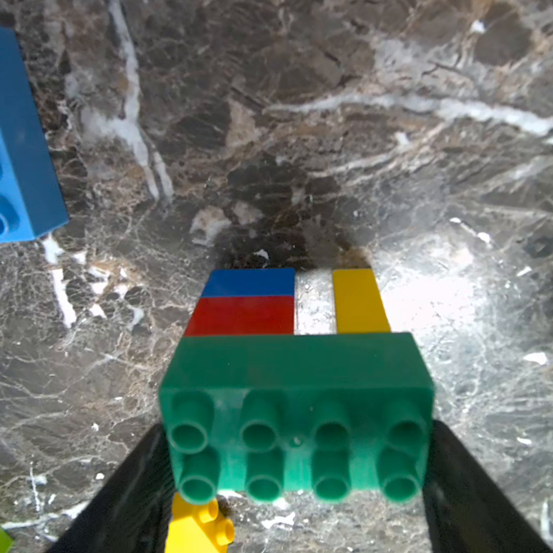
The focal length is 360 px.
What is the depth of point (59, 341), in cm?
16.0
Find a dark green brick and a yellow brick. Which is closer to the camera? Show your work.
Dark green brick: pixel (307, 411), depth ~ 8.2 cm
Yellow brick: pixel (357, 297), depth ~ 12.0 cm
Depths: 8.2 < 12.0
Closer to the camera: dark green brick
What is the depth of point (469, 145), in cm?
12.1
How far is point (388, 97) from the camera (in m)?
0.12
